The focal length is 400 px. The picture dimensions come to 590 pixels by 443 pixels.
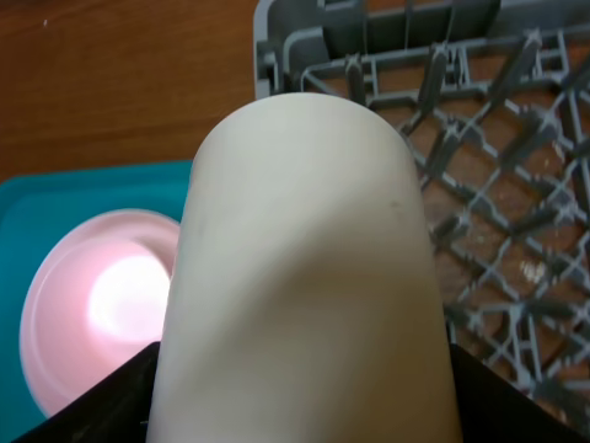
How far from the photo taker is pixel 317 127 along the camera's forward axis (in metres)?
0.091

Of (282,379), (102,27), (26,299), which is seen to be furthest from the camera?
(102,27)

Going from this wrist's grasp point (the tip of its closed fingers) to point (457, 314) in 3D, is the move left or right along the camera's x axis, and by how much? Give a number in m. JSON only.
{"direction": "right", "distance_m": 0.116}

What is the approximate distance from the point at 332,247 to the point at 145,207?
1.044ft

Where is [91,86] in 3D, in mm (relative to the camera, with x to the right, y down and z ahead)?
(-204, -135, 401)

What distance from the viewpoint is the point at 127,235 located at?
1.143 feet

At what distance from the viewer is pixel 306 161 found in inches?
3.36

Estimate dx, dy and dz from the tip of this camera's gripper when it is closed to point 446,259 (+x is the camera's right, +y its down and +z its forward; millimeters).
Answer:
(113, -6, 204)

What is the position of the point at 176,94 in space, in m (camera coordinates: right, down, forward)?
(-0.112, -0.121, 0.379)

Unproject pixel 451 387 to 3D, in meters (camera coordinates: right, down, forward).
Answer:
(0.031, 0.033, 0.079)

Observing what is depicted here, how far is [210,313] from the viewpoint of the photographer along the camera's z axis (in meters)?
0.075

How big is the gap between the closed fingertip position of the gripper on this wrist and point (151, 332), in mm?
276

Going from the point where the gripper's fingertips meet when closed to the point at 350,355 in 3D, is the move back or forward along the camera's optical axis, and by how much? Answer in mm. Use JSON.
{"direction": "back", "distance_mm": 28}

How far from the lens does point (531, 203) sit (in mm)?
287

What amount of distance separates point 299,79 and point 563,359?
0.274 m

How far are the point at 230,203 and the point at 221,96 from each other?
308 mm

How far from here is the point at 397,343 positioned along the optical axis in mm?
71

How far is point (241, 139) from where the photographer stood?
9.4 cm

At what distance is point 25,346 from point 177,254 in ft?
1.079

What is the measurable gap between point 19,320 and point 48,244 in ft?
0.242

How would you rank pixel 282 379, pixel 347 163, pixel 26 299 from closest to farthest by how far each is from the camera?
1. pixel 282 379
2. pixel 347 163
3. pixel 26 299

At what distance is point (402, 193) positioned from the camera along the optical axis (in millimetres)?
90

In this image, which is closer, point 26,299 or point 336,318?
point 336,318

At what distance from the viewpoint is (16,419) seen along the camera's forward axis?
0.353 meters

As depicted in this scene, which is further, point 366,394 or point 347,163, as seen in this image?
point 347,163

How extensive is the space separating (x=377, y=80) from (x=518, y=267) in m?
0.179

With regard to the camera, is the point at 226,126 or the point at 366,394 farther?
the point at 226,126
